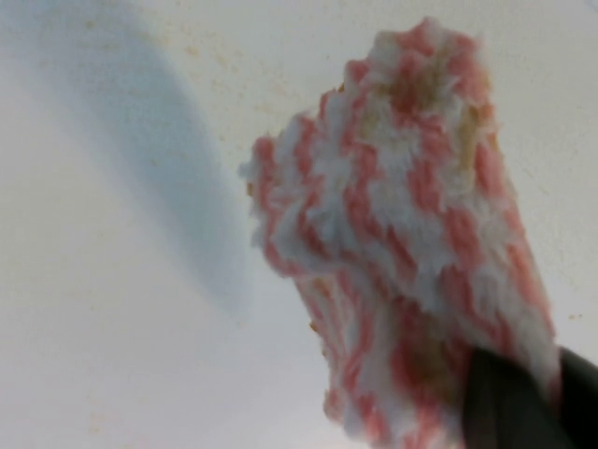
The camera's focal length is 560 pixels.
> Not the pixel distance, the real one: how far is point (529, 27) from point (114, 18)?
Approximately 0.225 metres.
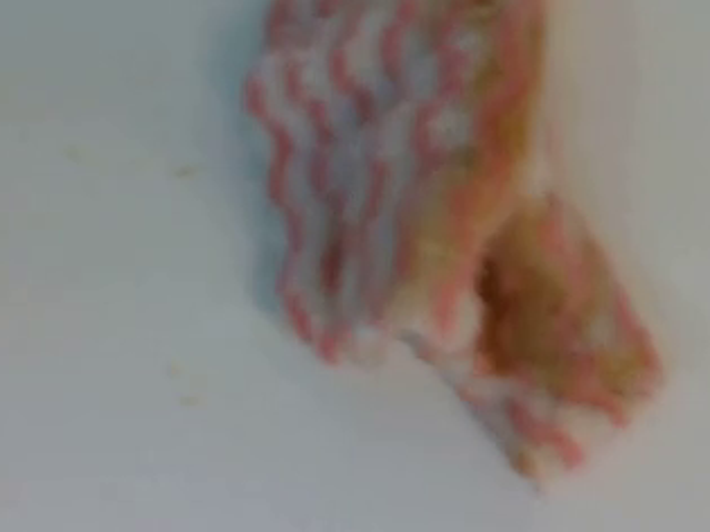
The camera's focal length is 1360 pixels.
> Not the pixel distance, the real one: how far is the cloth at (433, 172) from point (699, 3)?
Approximately 0.075 metres.
